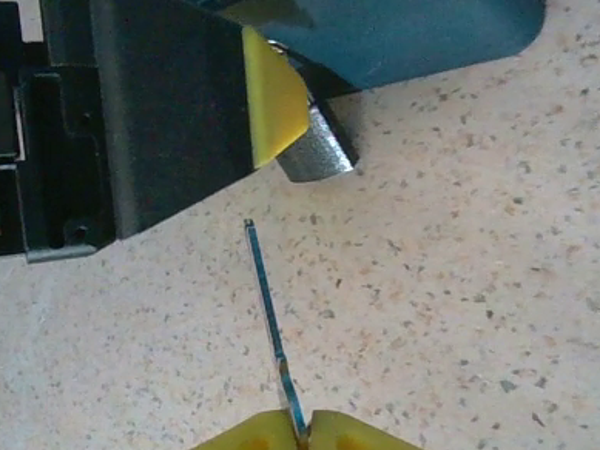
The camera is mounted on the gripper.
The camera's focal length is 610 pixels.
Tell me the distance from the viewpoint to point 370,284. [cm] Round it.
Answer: 21 cm
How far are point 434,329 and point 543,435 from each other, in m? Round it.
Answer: 0.04 m
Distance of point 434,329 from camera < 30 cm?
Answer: yes
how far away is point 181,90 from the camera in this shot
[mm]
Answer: 139 mm
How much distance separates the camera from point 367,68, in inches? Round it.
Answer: 8 in
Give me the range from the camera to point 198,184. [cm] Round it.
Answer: 14 cm
